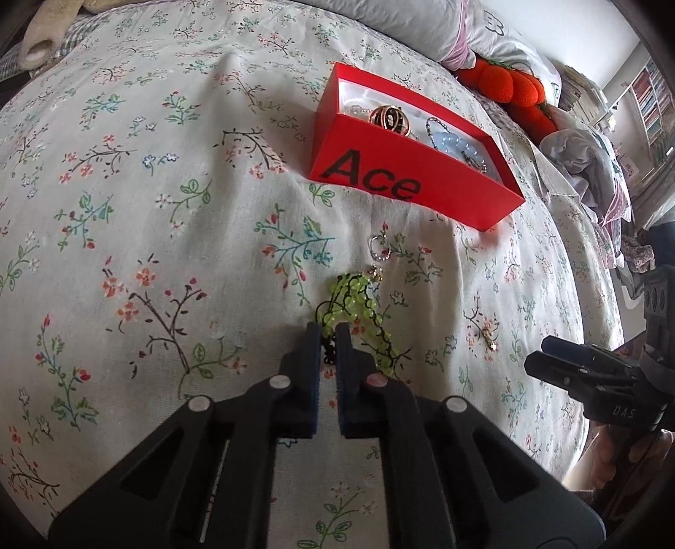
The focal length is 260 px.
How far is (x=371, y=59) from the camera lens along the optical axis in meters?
0.320

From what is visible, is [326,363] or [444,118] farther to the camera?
[444,118]

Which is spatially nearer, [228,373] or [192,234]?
[228,373]

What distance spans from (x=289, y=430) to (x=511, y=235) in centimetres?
27.8

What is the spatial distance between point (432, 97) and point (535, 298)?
1.179 feet

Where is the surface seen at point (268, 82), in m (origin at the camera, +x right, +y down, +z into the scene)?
(-0.057, -0.182, 0.207)

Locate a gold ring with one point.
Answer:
[390,119]

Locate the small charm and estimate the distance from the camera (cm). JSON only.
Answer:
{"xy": [376, 273], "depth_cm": 15.8}

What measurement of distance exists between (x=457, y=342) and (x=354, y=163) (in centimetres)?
12.7

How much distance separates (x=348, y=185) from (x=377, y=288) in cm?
7.5

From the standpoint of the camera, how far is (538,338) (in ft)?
0.646

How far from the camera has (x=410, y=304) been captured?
156 millimetres

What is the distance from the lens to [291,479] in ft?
0.281

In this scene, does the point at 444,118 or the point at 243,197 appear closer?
the point at 243,197

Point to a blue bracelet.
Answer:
[456,142]

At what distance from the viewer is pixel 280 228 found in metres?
0.142

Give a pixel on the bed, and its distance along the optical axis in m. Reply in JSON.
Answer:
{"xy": [169, 211], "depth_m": 0.122}

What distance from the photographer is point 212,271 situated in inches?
4.74

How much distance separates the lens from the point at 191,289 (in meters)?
0.113

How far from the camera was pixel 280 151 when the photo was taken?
17.0 centimetres

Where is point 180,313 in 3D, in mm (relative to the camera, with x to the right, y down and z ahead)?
(-67, 22, 106)

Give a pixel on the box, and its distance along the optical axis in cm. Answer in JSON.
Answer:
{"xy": [405, 182], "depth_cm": 17.0}
